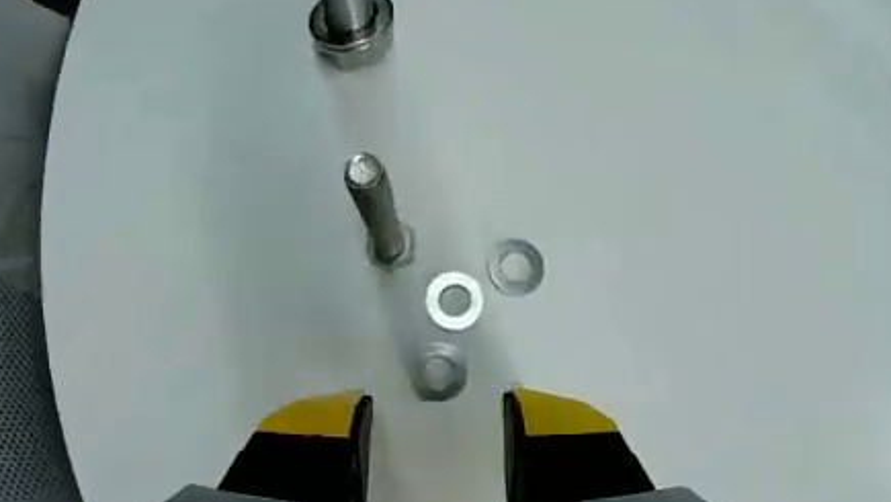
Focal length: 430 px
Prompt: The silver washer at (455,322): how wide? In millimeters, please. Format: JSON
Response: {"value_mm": 19}

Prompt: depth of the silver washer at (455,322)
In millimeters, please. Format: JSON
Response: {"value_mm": 143}

